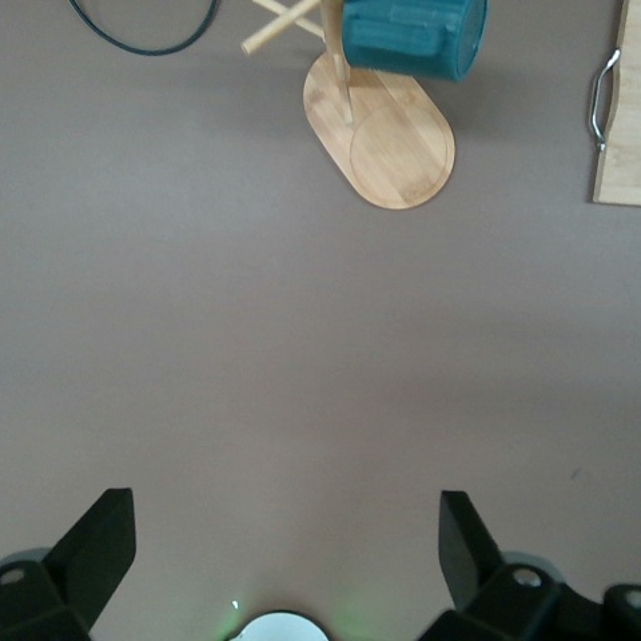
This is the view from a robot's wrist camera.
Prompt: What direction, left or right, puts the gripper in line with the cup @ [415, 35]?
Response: The cup @ [415, 35]? right.

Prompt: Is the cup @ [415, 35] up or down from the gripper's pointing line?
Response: Move up.

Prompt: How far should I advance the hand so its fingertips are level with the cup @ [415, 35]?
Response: 25.1 centimetres forward.

